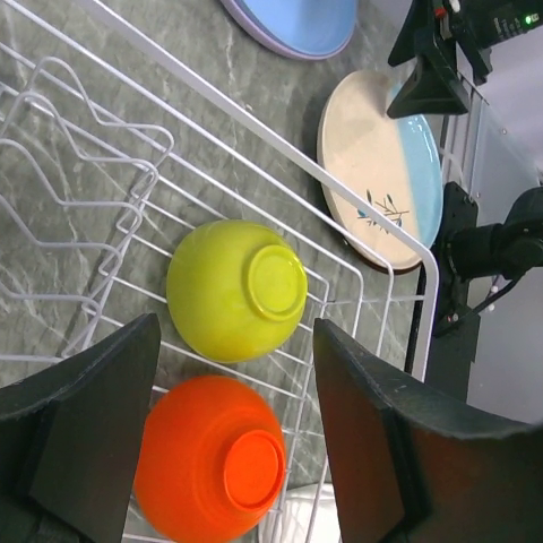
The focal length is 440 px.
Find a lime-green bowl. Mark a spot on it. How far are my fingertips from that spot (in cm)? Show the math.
Where the fingertips would meet: at (235, 327), depth ≈ 14.9 cm
Lime-green bowl: at (239, 287), depth ≈ 29.0 cm
Forward = object depth − fingertip depth = 29.0 − 14.9 = 14.1 cm
Right of the fingertips ≈ -0.3 cm
Down from the fingertips ≈ -0.9 cm
Distance = √(forward² + right² + down²) = √(14.1² + (-0.3)² + (-0.9)²) = 14.1 cm
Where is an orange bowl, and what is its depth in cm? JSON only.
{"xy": [214, 458], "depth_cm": 26.3}
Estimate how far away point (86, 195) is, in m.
0.315
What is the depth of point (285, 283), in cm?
30.7
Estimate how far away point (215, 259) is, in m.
0.296
